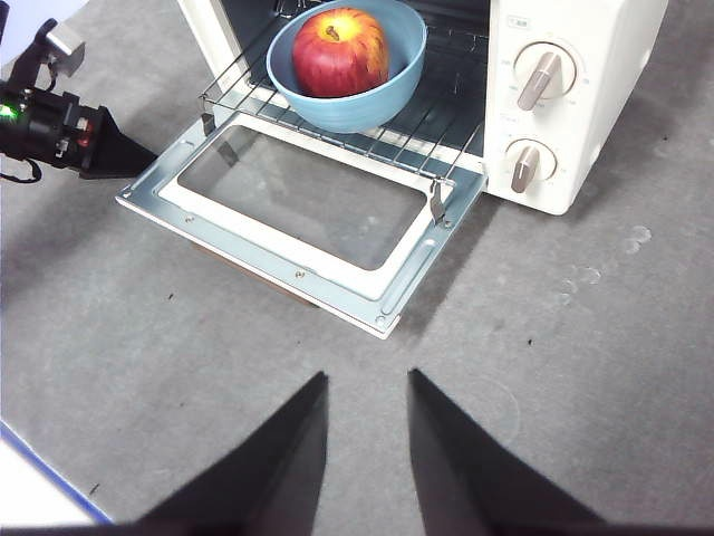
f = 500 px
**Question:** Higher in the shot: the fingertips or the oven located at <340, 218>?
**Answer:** the oven located at <340, 218>

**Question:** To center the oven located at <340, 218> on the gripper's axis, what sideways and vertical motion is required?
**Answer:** 0.023 m to the left; 0.054 m down

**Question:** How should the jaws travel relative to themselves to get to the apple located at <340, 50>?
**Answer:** 0.018 m to the left; 0.085 m up; 0.281 m forward

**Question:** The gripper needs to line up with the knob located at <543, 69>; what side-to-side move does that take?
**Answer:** 0.099 m to the right

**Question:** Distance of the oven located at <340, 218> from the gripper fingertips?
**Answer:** 0.348 m

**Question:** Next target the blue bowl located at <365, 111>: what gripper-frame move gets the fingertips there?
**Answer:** 0.001 m to the left; 0.045 m up; 0.272 m forward

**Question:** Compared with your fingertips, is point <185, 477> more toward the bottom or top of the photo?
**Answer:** bottom

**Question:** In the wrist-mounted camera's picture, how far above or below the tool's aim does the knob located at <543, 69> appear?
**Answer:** 0.072 m up

